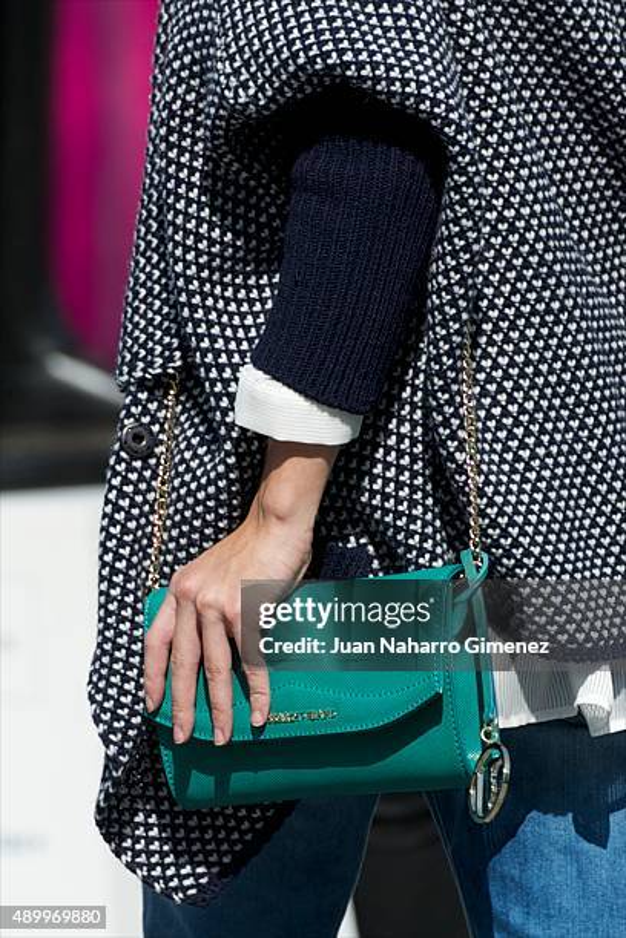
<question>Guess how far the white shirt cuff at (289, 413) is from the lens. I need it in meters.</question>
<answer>Somewhere near 1.42 meters.</answer>
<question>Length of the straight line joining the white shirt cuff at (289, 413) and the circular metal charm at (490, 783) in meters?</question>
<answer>They're about 0.26 meters apart.</answer>
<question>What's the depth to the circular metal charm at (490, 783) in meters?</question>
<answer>Roughly 1.46 meters.</answer>
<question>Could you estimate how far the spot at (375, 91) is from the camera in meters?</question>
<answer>Approximately 1.39 meters.</answer>
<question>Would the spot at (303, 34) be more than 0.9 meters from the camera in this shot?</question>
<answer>yep</answer>
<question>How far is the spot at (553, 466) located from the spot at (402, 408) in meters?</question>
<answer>It comes to 0.10 meters.</answer>
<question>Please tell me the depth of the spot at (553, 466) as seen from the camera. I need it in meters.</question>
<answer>The depth is 1.46 meters.</answer>
